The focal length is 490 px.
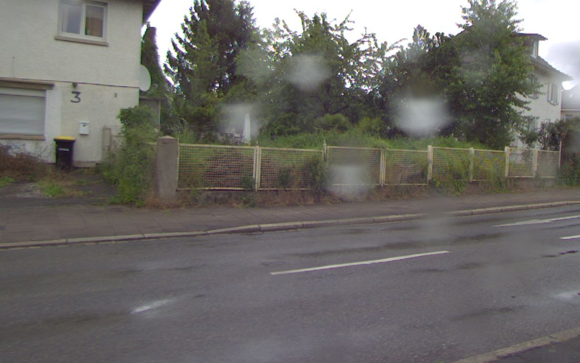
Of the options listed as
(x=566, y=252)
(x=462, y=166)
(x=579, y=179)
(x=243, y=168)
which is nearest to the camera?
(x=566, y=252)

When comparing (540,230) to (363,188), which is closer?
(540,230)

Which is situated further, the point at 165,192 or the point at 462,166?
the point at 462,166

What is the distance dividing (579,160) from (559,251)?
14.8 metres

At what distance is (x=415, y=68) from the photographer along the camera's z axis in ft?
68.0

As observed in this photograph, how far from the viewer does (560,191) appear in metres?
16.5

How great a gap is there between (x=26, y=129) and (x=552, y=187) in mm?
17793

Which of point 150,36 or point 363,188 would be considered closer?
point 363,188

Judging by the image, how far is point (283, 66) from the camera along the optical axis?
28.6 metres

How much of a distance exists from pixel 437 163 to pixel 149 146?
871cm

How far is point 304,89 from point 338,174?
1629cm

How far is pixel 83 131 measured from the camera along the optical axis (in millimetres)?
16486

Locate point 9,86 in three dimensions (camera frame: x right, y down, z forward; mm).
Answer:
(-8437, -2794, 15728)

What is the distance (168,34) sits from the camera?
47.9 meters

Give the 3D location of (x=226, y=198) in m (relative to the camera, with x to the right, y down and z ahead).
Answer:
(-1.50, 0.37, 12.11)

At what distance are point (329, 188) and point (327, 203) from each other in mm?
1201

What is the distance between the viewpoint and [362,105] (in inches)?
1190

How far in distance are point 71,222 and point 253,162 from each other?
4.53m

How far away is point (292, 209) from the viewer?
11.3 metres

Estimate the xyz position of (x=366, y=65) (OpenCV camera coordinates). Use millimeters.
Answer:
(5136, -7491, 32393)

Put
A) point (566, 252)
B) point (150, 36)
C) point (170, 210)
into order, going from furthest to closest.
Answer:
point (150, 36)
point (170, 210)
point (566, 252)

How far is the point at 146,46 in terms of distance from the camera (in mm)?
33705

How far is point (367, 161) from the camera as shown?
46.6ft
